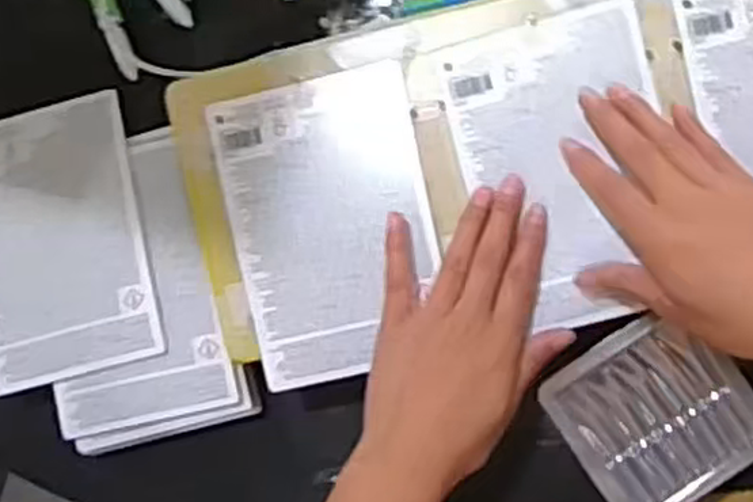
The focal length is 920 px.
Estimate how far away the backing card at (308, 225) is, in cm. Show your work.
Edge pixels: (299, 82), (363, 374)
Actual size ≈ 17.1 cm
Size in the image = sqrt((363 - 299)^2 + (374 - 82)^2) = 299 px
Distance = focal length * actual size / size in the image = 920 * 17.1 / 299 = 52.6 cm
